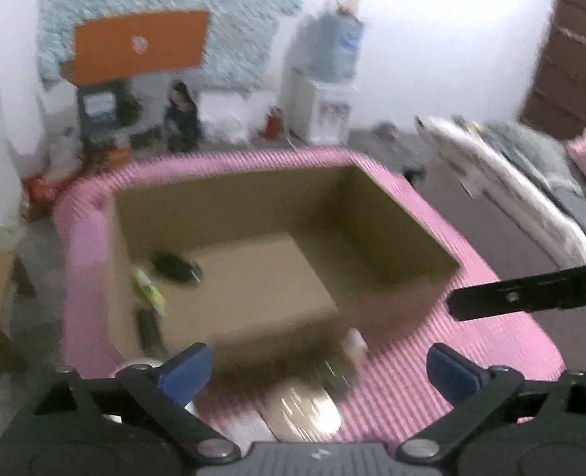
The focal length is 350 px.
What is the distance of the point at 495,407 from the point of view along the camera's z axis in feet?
0.21

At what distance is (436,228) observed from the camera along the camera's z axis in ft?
1.79

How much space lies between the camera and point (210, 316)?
0.36m

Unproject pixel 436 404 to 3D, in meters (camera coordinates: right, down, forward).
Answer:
(0.145, 0.168, 0.302)

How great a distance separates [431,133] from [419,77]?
5.173 feet

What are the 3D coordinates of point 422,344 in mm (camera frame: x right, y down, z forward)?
(146, 120, 361)

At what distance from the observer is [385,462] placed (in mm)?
52

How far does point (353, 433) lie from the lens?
27.5 centimetres

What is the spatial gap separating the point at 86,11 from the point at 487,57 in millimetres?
2671

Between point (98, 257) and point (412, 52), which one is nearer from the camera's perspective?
point (98, 257)

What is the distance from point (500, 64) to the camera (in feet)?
7.23

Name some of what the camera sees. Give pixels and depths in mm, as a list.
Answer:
- orange sign (141, 46): 914 mm
- open cardboard box (402, 227): 380 mm
- pink ribbed cover (493, 335): 382 mm

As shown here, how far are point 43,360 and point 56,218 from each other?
464 mm

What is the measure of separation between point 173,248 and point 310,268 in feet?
0.58

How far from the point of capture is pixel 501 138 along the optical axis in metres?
0.85

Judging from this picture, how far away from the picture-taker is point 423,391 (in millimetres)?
313

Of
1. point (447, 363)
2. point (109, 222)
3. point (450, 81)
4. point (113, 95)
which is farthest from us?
point (450, 81)

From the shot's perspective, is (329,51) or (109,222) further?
(329,51)
